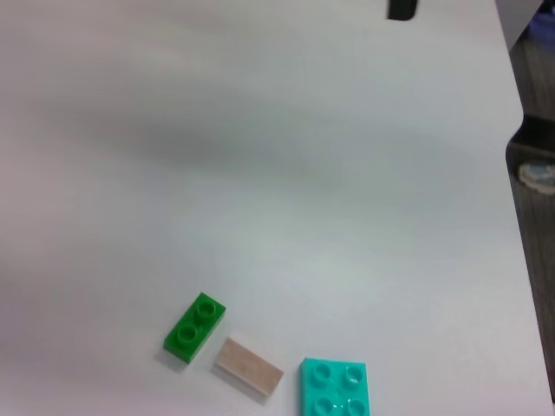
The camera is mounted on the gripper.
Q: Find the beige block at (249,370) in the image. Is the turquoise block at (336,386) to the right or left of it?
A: right
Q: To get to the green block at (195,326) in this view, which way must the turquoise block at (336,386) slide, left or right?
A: left
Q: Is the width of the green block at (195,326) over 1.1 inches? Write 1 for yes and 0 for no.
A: 0
